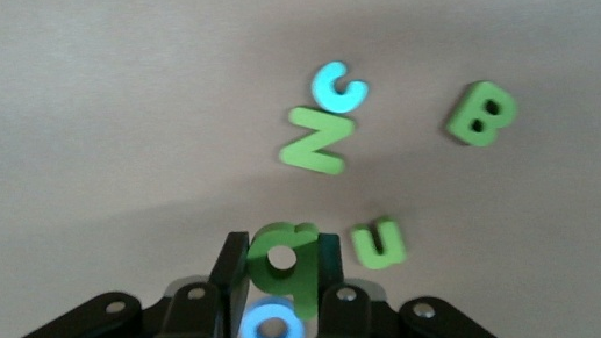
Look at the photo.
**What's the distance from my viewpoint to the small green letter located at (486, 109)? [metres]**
0.234

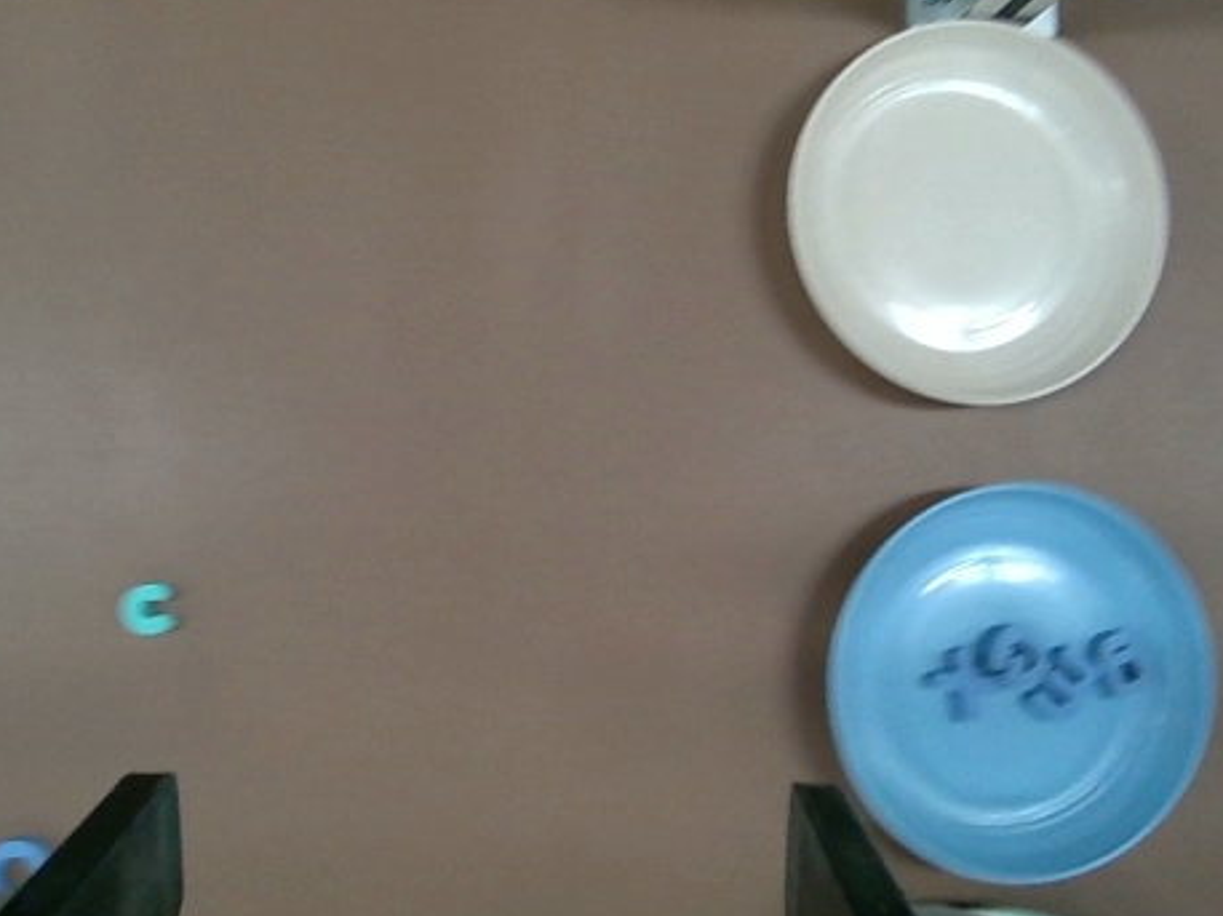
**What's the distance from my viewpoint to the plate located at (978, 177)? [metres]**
0.549

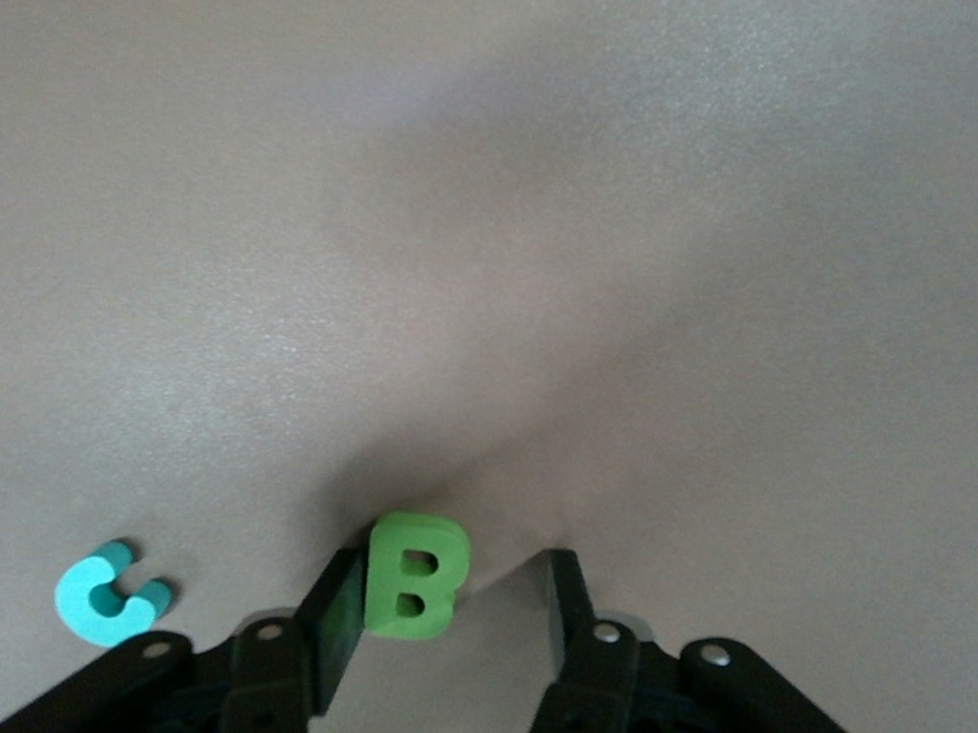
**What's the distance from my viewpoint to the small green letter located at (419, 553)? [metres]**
0.152

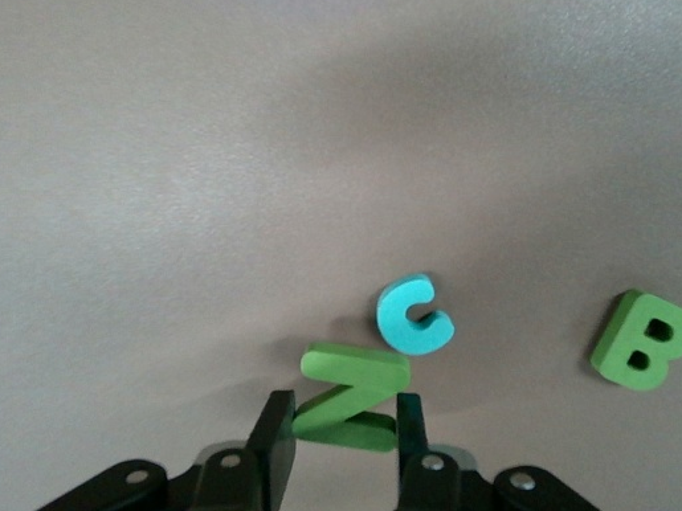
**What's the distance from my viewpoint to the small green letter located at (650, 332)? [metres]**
0.171

